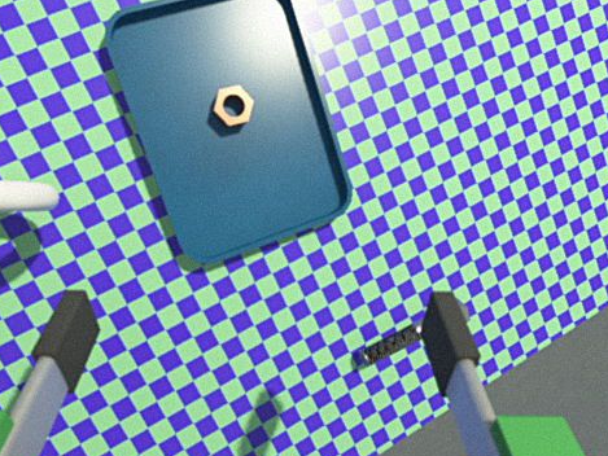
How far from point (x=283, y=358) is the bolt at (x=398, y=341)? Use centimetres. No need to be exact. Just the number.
6

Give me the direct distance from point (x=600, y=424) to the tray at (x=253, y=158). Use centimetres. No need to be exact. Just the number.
170

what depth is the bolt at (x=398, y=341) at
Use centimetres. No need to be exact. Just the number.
23

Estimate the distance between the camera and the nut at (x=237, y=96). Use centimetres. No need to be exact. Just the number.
20

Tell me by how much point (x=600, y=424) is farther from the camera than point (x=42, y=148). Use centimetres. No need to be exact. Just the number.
127

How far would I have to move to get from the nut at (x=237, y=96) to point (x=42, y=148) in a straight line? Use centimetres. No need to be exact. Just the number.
9

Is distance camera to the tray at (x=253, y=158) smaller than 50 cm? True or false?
true

